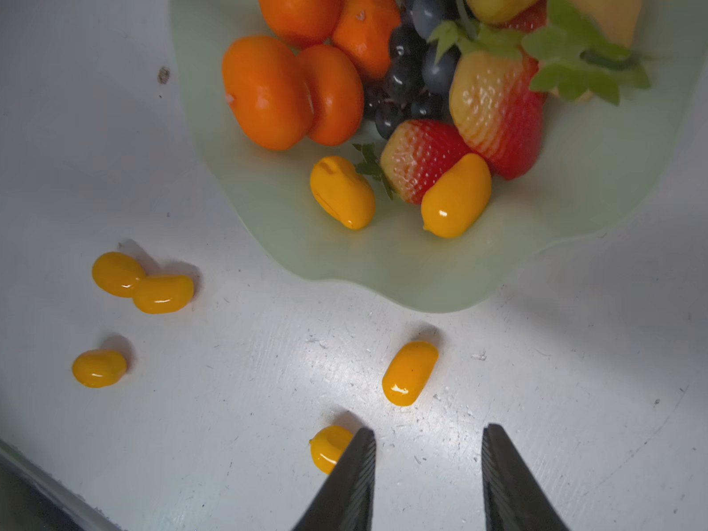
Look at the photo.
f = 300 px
Q1. Jaw opening for the tangerine near column 267, row 93?
A) 6.7cm B) 3.5cm
A1. B) 3.5cm

Q2. The tangerine near column 267, row 93 is how far from the camera?
A) 12.8cm B) 7.7cm C) 35.3cm D) 21.2cm
A2. A) 12.8cm

